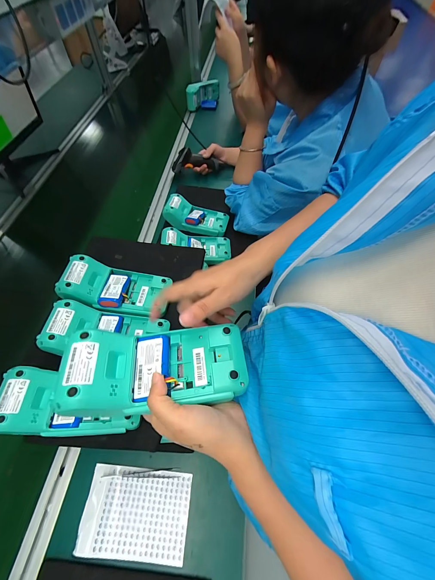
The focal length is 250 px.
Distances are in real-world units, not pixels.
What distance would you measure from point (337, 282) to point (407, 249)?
0.150 ft

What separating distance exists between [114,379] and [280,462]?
158mm

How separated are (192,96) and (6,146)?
27.73 inches

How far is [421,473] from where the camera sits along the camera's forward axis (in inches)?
4.75

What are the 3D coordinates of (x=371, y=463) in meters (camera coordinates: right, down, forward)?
(0.084, 0.095, 0.135)

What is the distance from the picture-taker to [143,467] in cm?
42.1

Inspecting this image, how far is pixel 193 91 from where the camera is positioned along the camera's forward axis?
3.301 feet

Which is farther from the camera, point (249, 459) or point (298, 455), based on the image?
point (249, 459)

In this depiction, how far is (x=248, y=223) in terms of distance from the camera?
0.631m

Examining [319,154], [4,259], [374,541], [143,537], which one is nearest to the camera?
[374,541]

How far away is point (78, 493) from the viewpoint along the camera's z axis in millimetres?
404

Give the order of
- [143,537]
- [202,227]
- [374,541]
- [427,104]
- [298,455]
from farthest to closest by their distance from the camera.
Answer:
[202,227] > [143,537] > [427,104] > [298,455] > [374,541]

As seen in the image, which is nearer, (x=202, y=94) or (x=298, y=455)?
(x=298, y=455)

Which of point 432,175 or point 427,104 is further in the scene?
point 427,104

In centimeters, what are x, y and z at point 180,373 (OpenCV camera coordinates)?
(-4.0, 8.9, 26.4)

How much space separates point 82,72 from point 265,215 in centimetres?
127.6

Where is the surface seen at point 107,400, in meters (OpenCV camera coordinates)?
(-0.098, 0.098, 0.219)

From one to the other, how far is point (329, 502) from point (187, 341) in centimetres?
17.8

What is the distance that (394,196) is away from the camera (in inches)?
5.55

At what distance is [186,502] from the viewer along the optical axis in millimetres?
401

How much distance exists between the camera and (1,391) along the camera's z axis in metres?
0.301

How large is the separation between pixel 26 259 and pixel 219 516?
2.861 feet

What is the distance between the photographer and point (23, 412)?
298mm
